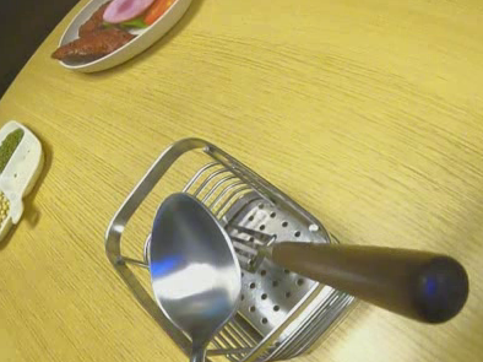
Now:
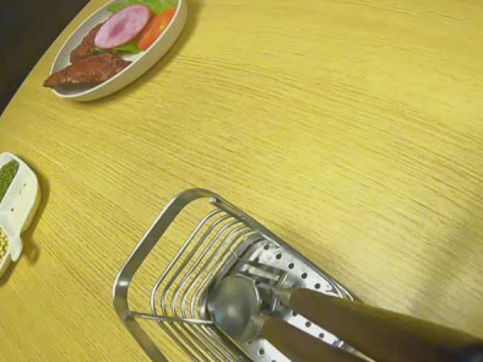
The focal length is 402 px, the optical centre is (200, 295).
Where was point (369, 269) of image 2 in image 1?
[360, 230]
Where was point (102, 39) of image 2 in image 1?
[110, 15]
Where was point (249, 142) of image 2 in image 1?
[249, 110]
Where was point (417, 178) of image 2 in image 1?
[412, 147]
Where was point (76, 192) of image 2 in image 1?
[79, 157]
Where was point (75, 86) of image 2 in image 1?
[82, 58]
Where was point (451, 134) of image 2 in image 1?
[448, 106]
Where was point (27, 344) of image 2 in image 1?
[23, 307]
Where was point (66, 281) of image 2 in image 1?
[65, 243]
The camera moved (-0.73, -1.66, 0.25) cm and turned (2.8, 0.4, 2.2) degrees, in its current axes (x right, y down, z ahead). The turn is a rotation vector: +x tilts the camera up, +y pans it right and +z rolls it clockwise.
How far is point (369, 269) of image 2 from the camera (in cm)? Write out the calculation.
Same point in image 1: (360, 230)
Lens distortion: too large to triangulate
Estimated depth ≈ 21.1 cm
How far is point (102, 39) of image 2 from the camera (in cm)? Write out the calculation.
Same point in image 1: (110, 15)
Lens distortion: too large to triangulate
Estimated depth ≈ 36.2 cm
